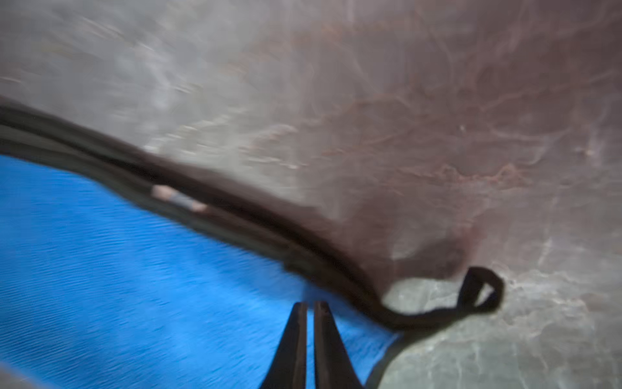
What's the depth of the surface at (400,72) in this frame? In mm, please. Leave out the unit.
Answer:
89
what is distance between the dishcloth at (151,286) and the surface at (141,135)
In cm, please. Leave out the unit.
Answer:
7.5
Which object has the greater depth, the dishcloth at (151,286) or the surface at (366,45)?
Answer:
dishcloth at (151,286)
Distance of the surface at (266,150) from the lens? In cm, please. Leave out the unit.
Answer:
10.6
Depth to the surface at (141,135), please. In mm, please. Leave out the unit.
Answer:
113
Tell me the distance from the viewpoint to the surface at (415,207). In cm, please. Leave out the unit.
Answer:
10.1
